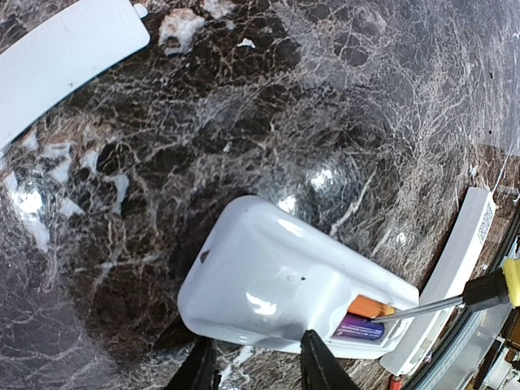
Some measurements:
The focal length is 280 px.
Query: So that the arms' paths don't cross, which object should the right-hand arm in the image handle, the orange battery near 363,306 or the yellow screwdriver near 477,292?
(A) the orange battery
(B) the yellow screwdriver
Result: B
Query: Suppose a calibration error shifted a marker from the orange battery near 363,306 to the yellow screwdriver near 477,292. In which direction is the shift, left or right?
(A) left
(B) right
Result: B
